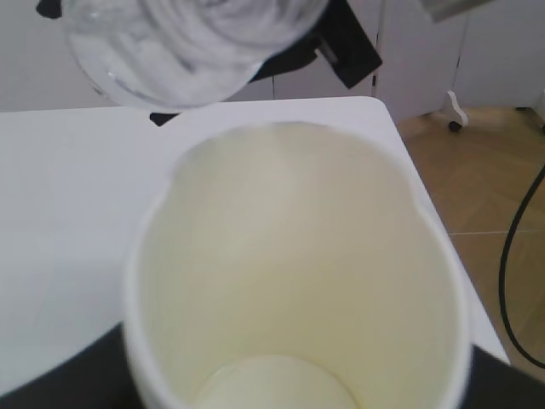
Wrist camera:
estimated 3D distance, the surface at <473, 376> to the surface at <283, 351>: 7.9 cm
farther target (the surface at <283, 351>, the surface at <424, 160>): the surface at <424, 160>
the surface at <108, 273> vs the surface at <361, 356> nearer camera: the surface at <361, 356>
